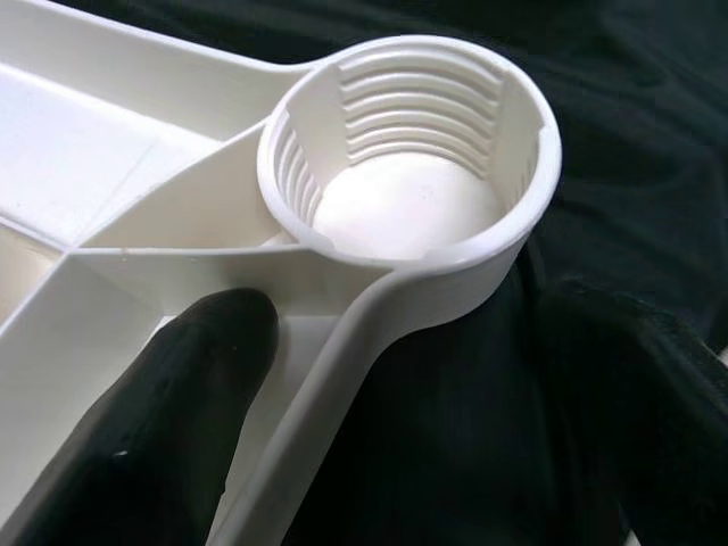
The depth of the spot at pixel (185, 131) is 14.9 cm.
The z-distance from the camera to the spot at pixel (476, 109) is 11.6 cm.
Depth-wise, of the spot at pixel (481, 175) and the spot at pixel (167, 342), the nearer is the spot at pixel (167, 342).
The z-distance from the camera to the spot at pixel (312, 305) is 9.6 cm.
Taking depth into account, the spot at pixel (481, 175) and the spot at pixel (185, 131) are 9.5 cm apart.
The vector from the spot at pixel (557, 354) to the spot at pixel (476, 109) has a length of 6.8 cm.
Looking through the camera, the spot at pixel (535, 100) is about 11.3 cm away.
